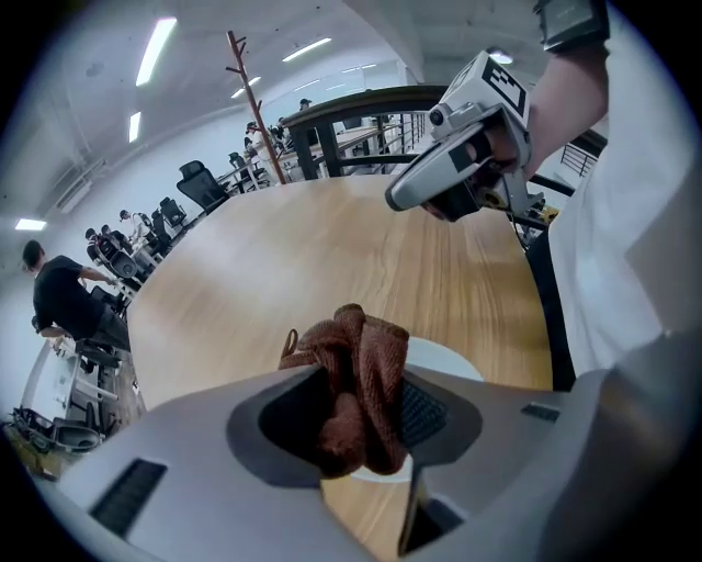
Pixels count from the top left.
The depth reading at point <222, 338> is 7.9 in.
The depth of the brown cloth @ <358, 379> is 3.3 in.
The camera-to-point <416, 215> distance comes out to 11.7 in.
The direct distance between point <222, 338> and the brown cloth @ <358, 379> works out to 9.0 in.
